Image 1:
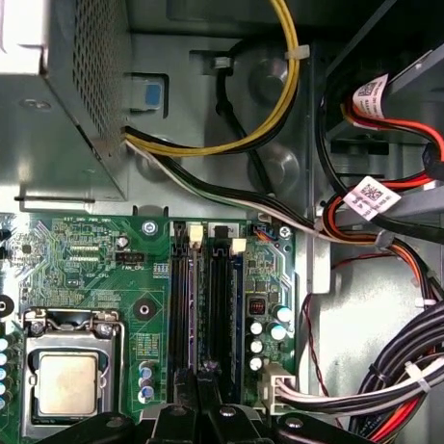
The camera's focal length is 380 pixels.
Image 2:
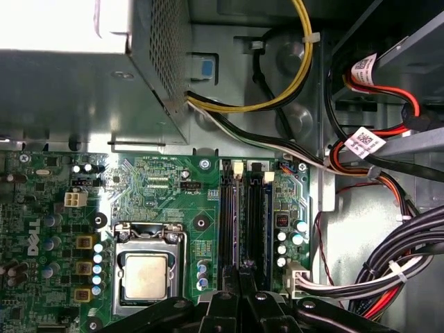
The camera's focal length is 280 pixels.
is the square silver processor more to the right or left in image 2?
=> Left
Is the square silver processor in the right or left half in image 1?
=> Left
